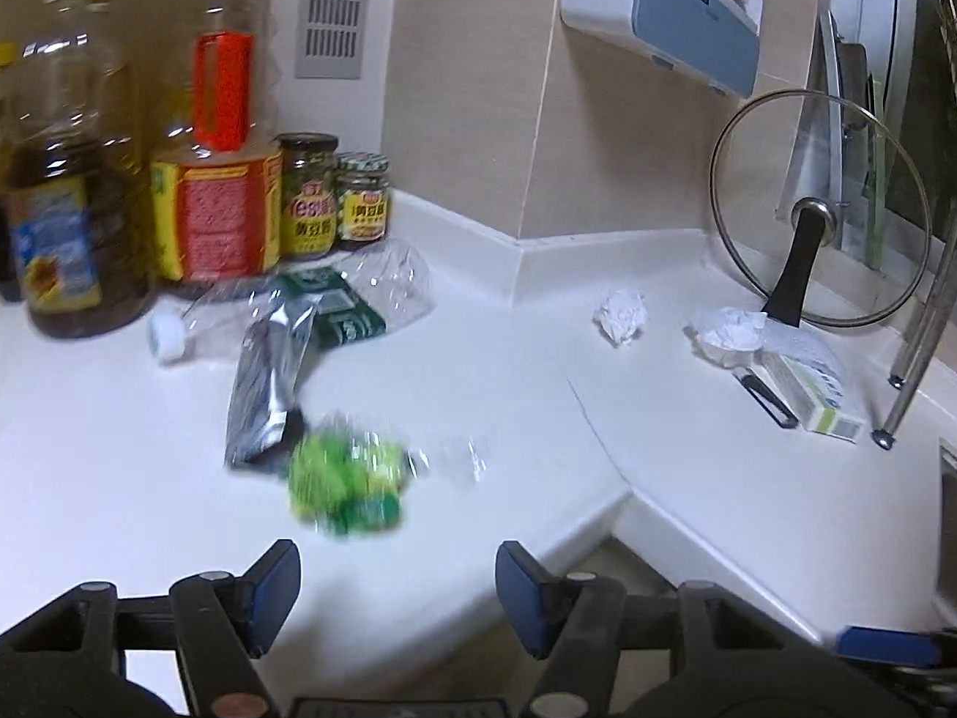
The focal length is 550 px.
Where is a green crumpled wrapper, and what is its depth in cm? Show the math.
Position in the image: (345, 486)
Edge pixels: (289, 460), (400, 502)
Size in the image = √((400 − 289)² + (502 − 460)²) = 119 px
True size ≈ 5.3 cm
Distance from the camera = focal length × true size ÷ size in the image = 550 × 5.3 ÷ 119 = 24.5 cm
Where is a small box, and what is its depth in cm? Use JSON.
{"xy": [825, 394], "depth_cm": 38.1}
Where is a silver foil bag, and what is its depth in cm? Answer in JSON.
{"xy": [269, 387], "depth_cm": 27.8}
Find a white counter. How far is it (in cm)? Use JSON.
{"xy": [49, 482], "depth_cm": 25.4}
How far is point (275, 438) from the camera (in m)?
0.270
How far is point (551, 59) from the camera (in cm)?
36.9
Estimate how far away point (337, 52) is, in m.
0.481
